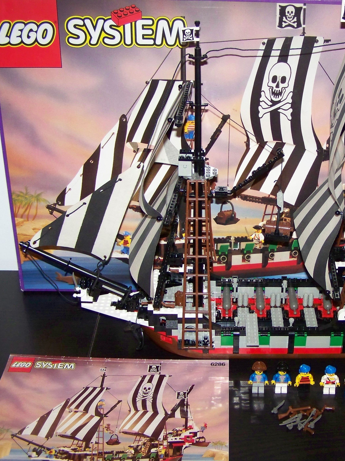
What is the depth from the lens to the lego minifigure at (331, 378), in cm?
86.1
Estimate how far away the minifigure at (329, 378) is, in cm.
86.1
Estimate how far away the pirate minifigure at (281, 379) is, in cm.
86.2
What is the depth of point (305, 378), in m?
0.855
